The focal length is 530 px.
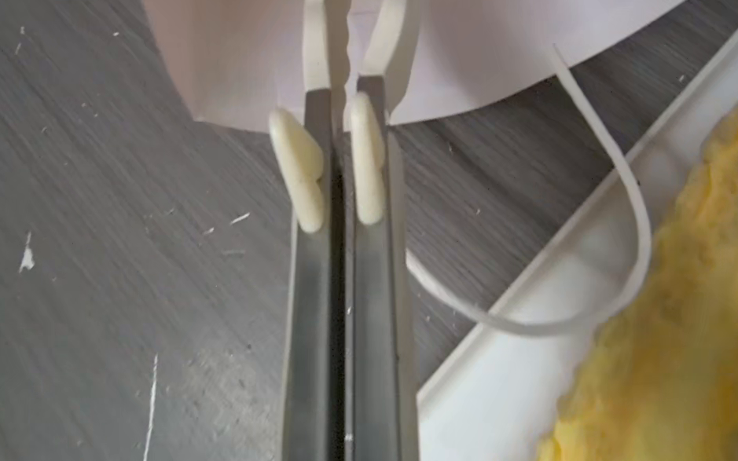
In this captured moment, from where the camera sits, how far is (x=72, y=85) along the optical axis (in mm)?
293

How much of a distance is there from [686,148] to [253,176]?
0.623 ft

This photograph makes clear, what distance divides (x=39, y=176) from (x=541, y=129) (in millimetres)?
268

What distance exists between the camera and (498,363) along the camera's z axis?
0.221 meters

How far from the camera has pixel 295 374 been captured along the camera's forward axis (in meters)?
0.085

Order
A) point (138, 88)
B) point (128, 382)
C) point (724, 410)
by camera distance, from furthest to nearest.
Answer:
1. point (138, 88)
2. point (128, 382)
3. point (724, 410)

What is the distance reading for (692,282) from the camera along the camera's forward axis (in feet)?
0.593

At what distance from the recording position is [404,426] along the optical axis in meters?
0.080

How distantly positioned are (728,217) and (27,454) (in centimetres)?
32.7

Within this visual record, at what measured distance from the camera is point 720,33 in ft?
0.720

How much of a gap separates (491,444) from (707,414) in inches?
3.03

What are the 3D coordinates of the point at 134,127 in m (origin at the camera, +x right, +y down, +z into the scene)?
(-0.129, -0.053, 0.280)

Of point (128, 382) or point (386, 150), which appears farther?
point (128, 382)

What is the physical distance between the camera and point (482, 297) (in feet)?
0.747

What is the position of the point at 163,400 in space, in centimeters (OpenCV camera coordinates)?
(-10.0, 7.6, 25.7)

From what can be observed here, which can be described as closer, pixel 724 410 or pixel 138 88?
pixel 724 410

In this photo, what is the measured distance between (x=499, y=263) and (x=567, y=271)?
2.7 cm

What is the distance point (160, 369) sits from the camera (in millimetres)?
259

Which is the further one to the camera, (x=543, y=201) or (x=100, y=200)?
(x=100, y=200)

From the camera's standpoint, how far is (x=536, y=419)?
8.49 inches

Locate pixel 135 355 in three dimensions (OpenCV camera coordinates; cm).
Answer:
(-11.7, 5.8, 26.3)

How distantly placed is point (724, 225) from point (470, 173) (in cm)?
9.5

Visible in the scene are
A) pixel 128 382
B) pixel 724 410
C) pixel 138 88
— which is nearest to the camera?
pixel 724 410
